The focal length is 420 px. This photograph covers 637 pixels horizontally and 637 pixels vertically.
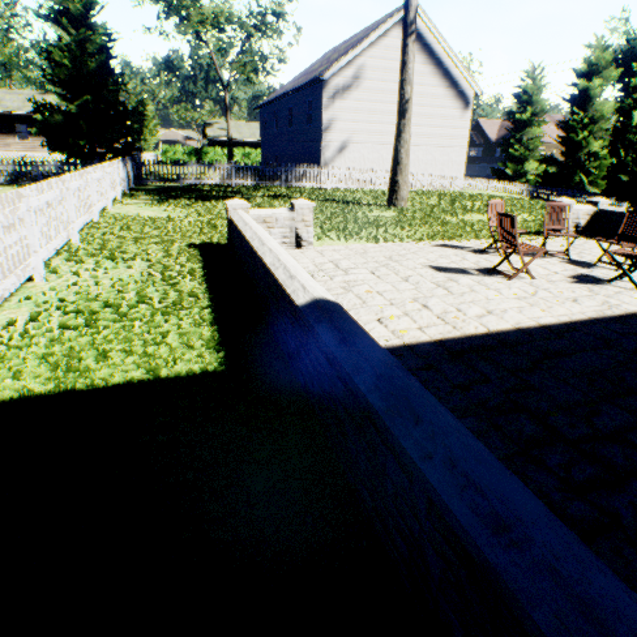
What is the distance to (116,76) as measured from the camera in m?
23.0

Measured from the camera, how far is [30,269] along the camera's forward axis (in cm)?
626

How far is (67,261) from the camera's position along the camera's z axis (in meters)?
7.78

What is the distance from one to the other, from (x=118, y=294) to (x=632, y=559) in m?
6.11

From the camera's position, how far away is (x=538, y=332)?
16.5ft

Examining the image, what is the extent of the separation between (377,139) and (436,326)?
22.5m

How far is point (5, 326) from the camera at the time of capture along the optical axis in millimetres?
5027

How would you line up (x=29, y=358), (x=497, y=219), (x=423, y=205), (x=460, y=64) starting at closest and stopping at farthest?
(x=29, y=358), (x=497, y=219), (x=423, y=205), (x=460, y=64)

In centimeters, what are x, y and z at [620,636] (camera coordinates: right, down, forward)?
(80, 83, 114)

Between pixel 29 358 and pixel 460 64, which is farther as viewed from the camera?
pixel 460 64

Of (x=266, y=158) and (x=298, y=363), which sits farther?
(x=266, y=158)

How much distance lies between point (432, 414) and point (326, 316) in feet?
4.44

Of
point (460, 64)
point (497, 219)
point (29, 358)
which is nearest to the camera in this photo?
point (29, 358)

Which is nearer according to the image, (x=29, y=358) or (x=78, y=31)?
(x=29, y=358)

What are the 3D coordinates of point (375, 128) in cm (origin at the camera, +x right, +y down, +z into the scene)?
(349, -1154, 2428)

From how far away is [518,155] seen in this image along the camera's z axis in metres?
33.1

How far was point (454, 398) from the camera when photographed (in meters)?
3.69

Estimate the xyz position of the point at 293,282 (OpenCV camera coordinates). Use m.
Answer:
(-0.23, -0.35, 4.02)

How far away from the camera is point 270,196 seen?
1820 centimetres

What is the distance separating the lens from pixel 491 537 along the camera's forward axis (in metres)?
1.47

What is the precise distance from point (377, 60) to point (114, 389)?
25153 millimetres

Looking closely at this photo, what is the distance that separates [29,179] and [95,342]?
2106 centimetres

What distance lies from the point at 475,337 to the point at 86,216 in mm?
9439
